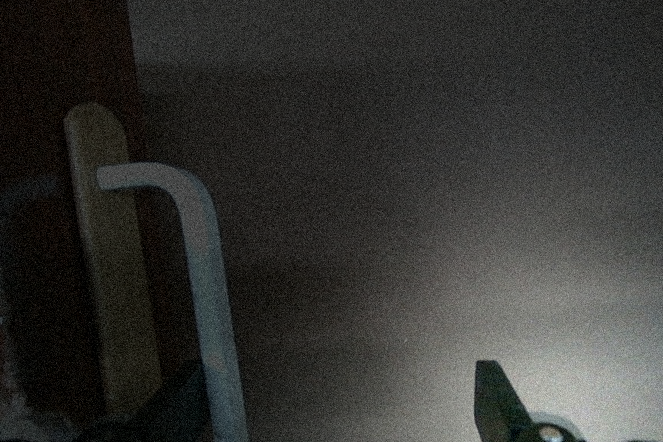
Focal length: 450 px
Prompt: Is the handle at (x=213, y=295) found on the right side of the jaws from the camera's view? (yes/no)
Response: no

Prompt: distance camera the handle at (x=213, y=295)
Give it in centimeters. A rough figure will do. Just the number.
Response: 14

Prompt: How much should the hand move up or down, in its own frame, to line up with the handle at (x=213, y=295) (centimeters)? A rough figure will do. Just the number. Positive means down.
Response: -4

